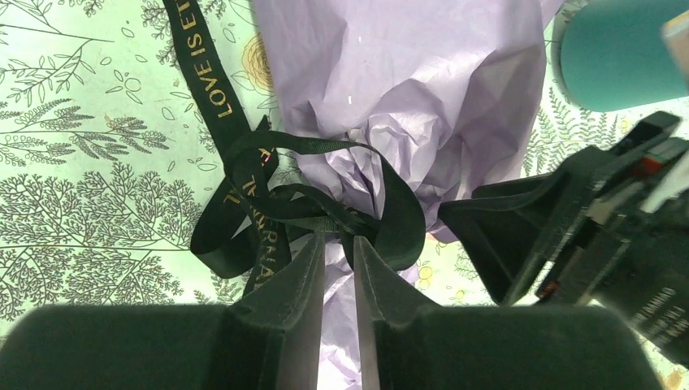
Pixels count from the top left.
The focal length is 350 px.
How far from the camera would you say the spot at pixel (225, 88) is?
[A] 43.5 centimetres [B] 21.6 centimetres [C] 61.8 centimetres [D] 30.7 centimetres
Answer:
B
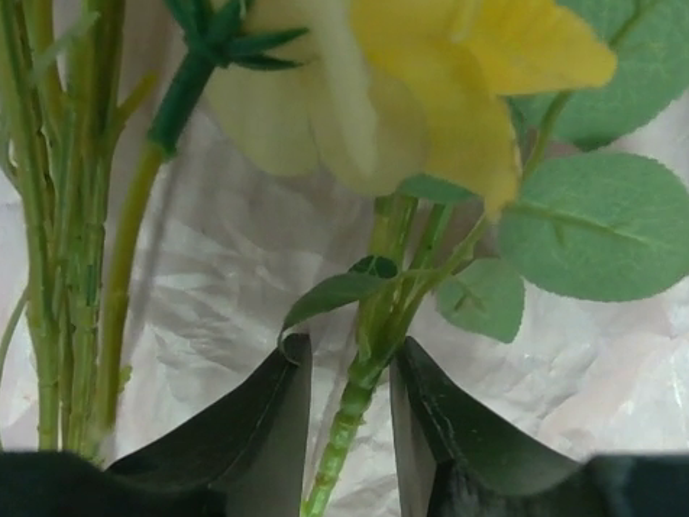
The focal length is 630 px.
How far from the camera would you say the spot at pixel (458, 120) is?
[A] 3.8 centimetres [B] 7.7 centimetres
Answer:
B
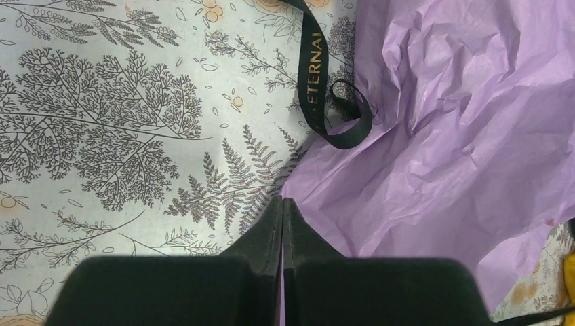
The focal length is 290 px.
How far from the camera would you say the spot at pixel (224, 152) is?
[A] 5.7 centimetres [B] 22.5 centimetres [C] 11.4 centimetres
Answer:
B
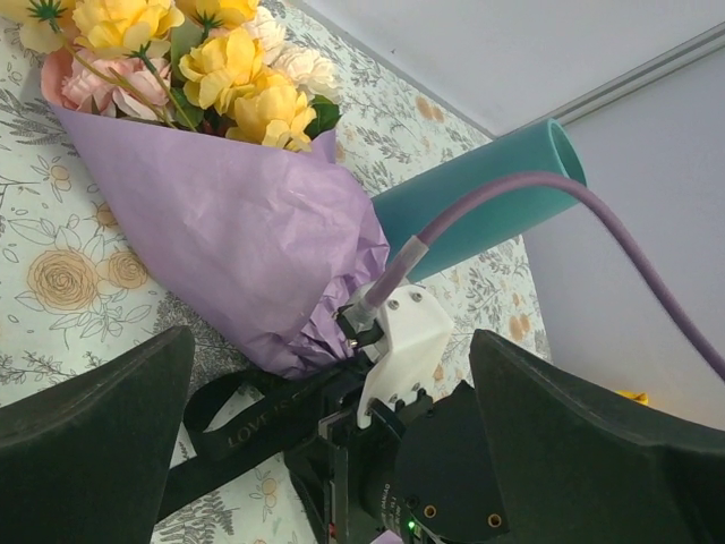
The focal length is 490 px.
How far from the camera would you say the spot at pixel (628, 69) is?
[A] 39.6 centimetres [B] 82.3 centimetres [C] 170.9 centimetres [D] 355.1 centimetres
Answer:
B
